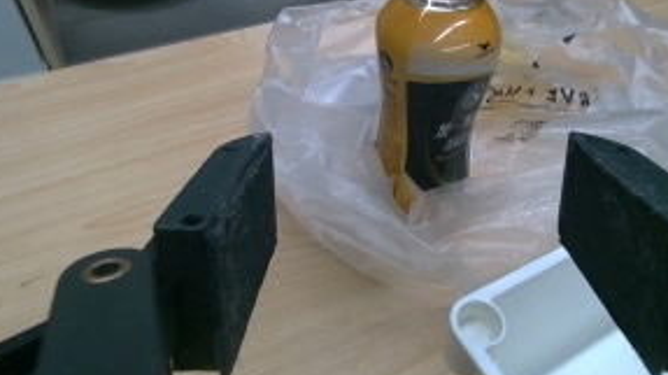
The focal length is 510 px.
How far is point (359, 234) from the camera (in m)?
0.200
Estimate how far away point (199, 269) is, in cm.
6.9
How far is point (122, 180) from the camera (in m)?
0.320
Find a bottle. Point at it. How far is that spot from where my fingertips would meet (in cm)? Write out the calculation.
Where the fingertips would meet: pixel (409, 173), depth ≈ 11.4 cm
Bottle: pixel (438, 36), depth ≈ 21.1 cm
Forward = object depth - fingertip depth = 21.1 - 11.4 = 9.7 cm
Right of the fingertips ≈ 2.1 cm
Down from the fingertips ≈ -5.1 cm
Total distance = sqrt(forward^2 + right^2 + down^2) = sqrt(9.7^2 + 2.1^2 + (-5.1)^2) = 11.2 cm
